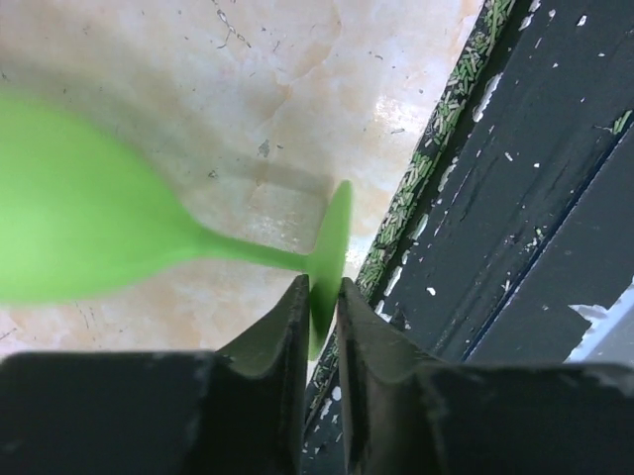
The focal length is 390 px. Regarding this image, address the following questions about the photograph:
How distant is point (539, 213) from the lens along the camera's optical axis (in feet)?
0.602

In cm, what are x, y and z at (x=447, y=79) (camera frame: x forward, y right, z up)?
(16.1, 5.2, 6.6)

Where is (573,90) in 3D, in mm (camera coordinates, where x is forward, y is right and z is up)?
(159, 104, 61)

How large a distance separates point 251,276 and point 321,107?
0.096m

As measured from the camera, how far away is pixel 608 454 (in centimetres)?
2.9

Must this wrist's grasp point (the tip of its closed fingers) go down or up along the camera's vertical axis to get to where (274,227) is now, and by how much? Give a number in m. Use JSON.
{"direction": "up", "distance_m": 0.025}

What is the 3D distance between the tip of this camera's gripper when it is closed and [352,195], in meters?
0.055

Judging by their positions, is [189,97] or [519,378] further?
[189,97]

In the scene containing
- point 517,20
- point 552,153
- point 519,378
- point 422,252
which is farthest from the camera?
point 422,252

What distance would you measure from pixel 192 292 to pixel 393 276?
0.365 ft

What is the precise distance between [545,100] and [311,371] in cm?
19.3

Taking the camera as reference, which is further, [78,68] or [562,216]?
[562,216]

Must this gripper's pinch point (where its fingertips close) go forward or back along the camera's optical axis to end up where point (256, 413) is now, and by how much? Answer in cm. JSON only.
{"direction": "back", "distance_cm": 9.8}

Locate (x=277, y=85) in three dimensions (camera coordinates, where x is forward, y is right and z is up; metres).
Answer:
(0.164, -0.019, 0.065)

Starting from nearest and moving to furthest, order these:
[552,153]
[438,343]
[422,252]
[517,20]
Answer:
[517,20] → [552,153] → [422,252] → [438,343]

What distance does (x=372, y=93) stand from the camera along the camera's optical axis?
16.4 cm

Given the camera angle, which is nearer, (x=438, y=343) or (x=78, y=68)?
(x=78, y=68)

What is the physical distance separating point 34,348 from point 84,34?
0.632 ft

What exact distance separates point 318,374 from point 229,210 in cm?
12.2

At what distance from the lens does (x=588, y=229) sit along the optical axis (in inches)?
7.22

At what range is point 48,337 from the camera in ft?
0.771

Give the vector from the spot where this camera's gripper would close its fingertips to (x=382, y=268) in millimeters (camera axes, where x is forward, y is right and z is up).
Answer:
(56, 31, 3)

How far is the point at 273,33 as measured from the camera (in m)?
0.155

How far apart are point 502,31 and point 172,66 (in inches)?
5.37

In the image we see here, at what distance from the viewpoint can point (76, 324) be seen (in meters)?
0.229

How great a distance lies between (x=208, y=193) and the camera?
18.8cm

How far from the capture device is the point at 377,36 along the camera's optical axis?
0.154 metres
